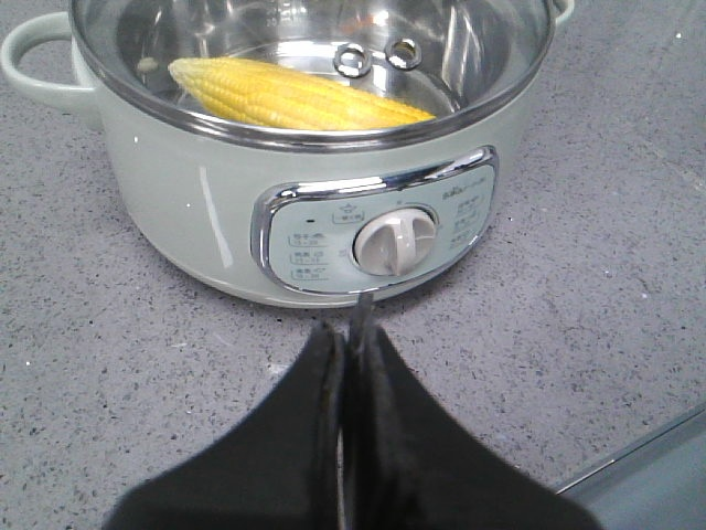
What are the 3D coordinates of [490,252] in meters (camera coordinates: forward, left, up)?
(0.349, -0.088, -0.008)

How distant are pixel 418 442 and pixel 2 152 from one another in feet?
1.37

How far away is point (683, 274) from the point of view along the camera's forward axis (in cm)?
34.6

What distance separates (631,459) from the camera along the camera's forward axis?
0.27 metres

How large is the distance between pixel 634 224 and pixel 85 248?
1.177ft

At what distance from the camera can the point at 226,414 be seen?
27.5 cm

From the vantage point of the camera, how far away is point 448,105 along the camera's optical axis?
0.36m

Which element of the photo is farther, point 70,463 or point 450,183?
point 70,463

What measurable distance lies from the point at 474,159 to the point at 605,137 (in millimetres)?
247

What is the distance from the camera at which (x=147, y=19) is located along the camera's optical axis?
30.2cm

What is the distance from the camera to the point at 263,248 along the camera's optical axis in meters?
0.24

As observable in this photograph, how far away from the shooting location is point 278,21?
1.256 feet

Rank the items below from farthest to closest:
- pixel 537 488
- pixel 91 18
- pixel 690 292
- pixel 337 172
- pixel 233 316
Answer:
1. pixel 690 292
2. pixel 233 316
3. pixel 91 18
4. pixel 337 172
5. pixel 537 488

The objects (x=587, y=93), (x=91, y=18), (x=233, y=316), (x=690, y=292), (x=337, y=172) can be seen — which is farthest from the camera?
(x=587, y=93)

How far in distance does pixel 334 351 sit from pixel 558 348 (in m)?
0.23

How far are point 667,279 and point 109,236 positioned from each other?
35.2 centimetres

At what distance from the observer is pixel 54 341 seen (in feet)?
0.97

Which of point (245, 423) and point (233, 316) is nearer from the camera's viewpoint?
point (245, 423)

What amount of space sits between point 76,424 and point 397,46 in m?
0.30

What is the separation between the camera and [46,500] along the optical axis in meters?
0.25

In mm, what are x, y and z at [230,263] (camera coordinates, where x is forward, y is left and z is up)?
(266, 61, -11)

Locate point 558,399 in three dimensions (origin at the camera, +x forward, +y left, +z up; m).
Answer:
(0.289, -0.109, -0.084)

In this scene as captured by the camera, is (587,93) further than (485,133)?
Yes
